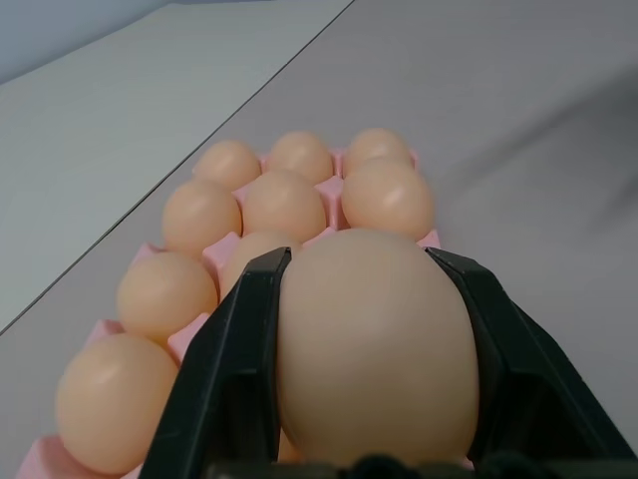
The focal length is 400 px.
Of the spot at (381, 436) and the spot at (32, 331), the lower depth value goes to the spot at (381, 436).
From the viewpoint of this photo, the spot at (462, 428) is 0.06 m away.
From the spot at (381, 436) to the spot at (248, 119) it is 0.31 m.
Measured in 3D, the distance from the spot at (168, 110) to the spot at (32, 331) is 0.24 m.
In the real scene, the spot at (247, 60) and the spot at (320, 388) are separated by 0.43 m, point to point.
